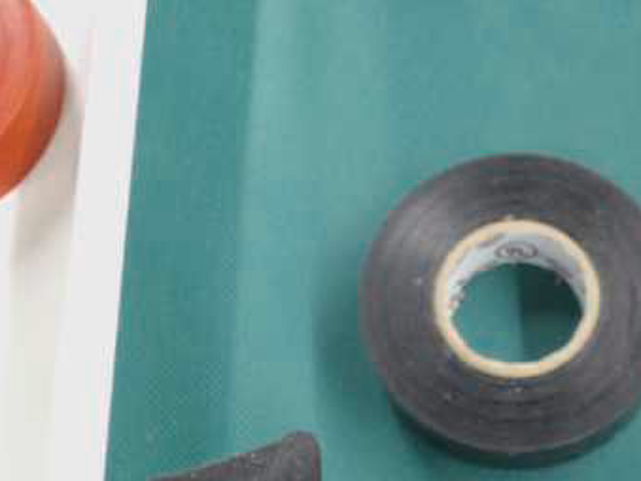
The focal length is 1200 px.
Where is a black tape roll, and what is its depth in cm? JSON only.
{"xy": [505, 209], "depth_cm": 27.1}
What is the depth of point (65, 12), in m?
0.31
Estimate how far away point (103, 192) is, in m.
0.25
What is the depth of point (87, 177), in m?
0.25
